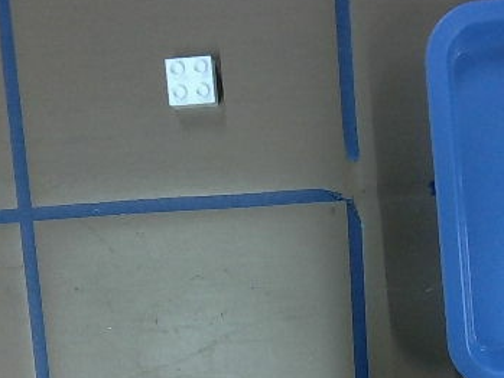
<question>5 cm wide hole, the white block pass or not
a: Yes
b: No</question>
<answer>a</answer>
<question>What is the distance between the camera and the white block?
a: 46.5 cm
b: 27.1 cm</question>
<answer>a</answer>
